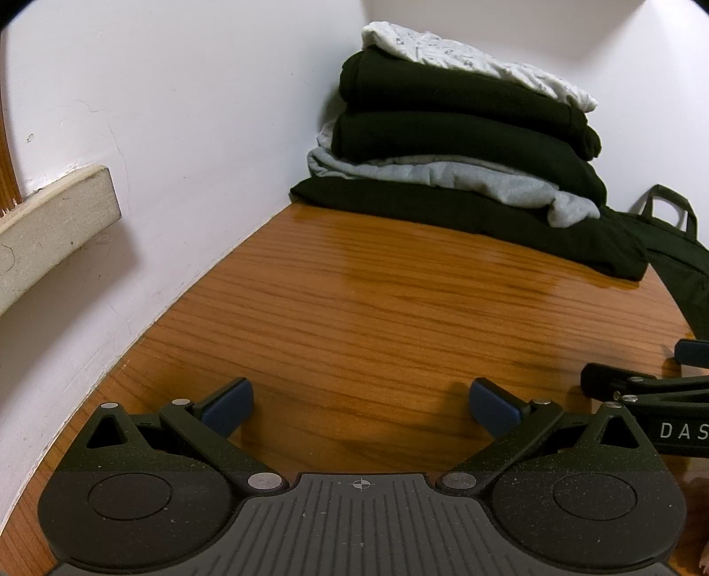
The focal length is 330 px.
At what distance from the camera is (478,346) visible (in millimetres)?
186

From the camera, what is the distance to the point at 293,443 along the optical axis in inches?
5.44

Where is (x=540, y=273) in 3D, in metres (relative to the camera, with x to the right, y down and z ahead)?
(0.148, -0.023, 0.248)

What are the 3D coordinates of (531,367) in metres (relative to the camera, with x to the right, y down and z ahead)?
(0.098, 0.039, 0.172)

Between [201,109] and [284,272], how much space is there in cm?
13.5

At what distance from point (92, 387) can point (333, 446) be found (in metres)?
0.139

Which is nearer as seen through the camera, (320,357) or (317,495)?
(317,495)

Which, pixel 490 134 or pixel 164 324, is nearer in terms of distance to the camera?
pixel 164 324

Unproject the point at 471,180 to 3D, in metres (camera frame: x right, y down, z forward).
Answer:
(0.111, -0.123, 0.313)

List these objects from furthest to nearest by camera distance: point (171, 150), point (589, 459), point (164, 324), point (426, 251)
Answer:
point (426, 251), point (164, 324), point (171, 150), point (589, 459)

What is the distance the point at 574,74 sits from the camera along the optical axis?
400 millimetres

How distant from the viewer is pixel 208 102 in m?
0.178

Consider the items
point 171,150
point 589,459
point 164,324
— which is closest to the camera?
point 589,459

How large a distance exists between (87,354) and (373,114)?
1.089ft

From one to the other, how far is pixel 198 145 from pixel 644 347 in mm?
345

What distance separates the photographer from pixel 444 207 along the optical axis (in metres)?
0.315

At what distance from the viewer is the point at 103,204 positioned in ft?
0.309

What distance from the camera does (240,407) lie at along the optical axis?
0.131 m

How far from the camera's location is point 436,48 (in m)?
0.299

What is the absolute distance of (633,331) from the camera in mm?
191

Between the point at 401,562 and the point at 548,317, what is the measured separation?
210mm

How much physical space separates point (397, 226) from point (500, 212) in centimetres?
10.5
